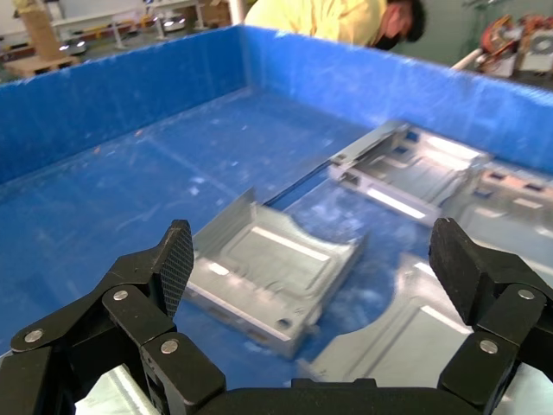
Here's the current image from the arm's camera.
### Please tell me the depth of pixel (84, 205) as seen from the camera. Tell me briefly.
About 14.1 inches.

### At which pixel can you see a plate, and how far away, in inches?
(267, 264), 11.4 inches

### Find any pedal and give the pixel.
I can't see the pedal here.

